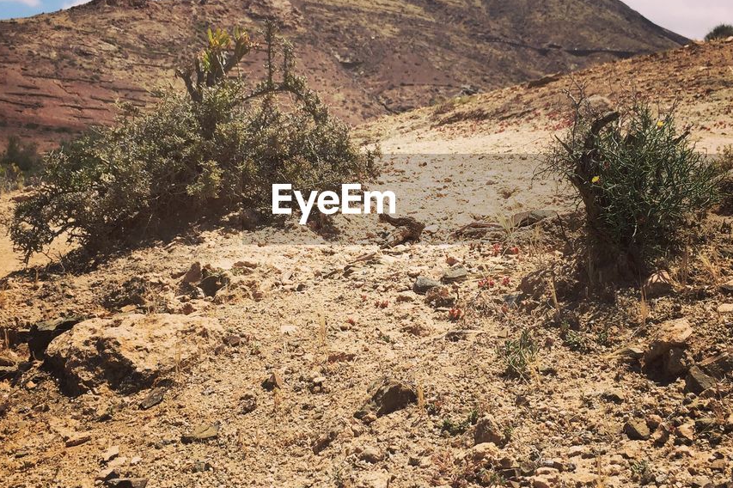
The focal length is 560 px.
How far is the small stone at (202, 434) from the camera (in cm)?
408.2
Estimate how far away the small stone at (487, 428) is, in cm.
354.7
